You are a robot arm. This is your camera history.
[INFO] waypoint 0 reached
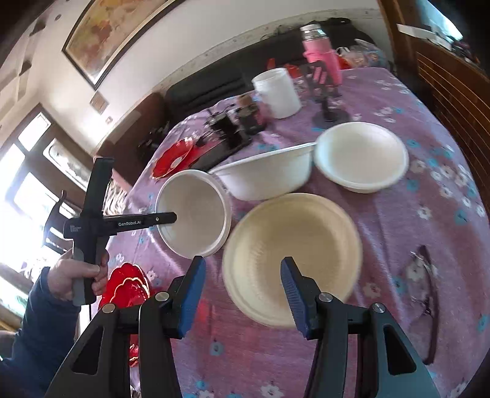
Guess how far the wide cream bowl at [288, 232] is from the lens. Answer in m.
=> That's 0.230 meters.
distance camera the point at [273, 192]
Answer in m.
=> Looks like 0.216 meters.
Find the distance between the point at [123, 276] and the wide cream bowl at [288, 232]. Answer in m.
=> It comes to 0.325 meters.
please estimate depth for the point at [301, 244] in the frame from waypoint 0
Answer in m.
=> Around 0.221 meters.
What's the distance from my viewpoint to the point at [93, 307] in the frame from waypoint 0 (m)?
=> The camera is 0.350 meters from the point at [93, 307] in the frame from waypoint 0.
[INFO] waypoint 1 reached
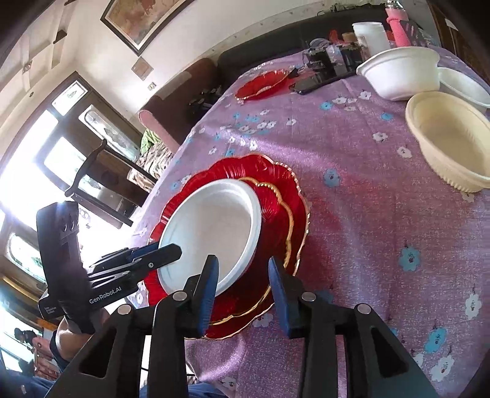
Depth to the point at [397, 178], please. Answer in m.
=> Maybe 0.140 meters.
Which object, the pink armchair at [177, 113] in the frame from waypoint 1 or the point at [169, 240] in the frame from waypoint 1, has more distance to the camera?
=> It's the pink armchair at [177, 113] in the frame from waypoint 1.
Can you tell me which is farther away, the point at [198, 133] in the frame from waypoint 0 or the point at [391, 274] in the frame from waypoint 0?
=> The point at [198, 133] in the frame from waypoint 0 is further away.
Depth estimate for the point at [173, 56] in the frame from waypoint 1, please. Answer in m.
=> About 1.495 meters from the camera.
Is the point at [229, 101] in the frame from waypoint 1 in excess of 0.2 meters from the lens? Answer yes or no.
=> yes
